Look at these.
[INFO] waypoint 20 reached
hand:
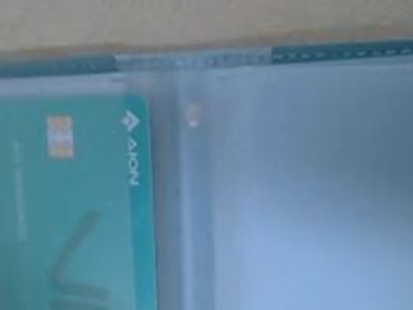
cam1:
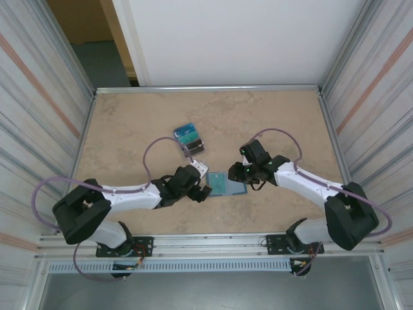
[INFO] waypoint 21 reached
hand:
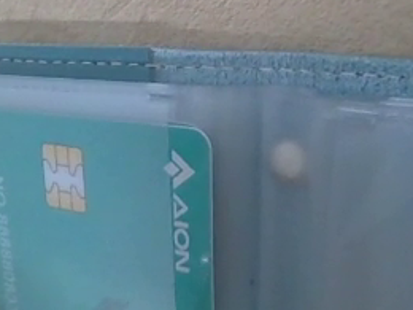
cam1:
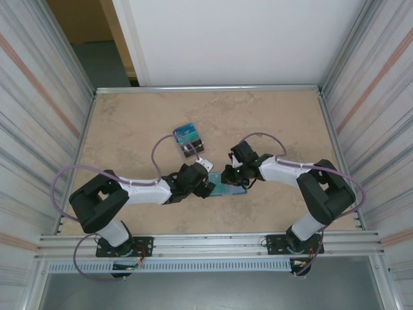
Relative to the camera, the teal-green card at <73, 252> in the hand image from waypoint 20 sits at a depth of 6.6 inches.
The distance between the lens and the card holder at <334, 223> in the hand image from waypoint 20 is 5.5 inches.
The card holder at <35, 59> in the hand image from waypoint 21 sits 4.1 inches from the camera.
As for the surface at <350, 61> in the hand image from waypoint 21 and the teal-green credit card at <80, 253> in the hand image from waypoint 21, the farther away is the teal-green credit card at <80, 253> in the hand image from waypoint 21.
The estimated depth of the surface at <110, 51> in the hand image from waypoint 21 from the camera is 3.9 inches.
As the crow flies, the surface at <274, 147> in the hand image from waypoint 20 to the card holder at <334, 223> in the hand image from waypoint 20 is 0.9 inches.
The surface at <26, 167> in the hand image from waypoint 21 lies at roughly 4.1 inches from the camera.
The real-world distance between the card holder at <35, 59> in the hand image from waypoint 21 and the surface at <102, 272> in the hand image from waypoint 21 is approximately 1.5 inches.
